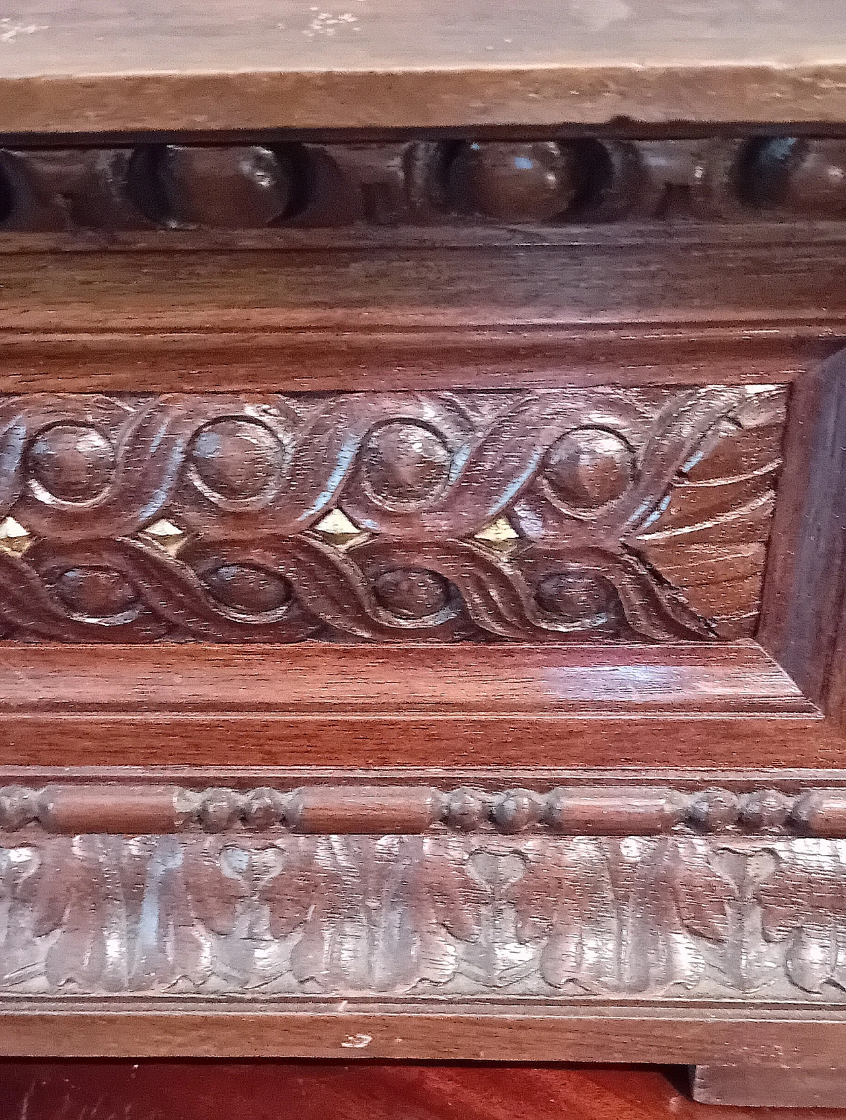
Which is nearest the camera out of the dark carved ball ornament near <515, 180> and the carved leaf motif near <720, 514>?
dark carved ball ornament
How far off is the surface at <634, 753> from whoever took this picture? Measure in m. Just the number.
0.281
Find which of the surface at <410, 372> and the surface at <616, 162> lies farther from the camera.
surface at <410, 372>
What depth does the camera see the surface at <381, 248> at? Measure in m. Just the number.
0.232
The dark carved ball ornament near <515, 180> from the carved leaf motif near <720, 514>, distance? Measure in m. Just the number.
0.087
